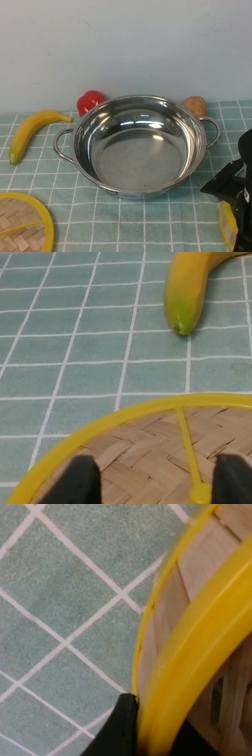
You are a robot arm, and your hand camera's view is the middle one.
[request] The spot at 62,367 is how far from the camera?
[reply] About 39.3 centimetres.
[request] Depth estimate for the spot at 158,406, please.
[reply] About 34.0 centimetres.
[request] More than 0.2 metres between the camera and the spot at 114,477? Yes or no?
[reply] Yes.
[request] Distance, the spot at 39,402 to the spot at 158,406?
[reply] About 8.0 centimetres.
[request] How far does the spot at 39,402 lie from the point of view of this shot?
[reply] About 36.6 centimetres.
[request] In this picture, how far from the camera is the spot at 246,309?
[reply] About 42.6 centimetres.
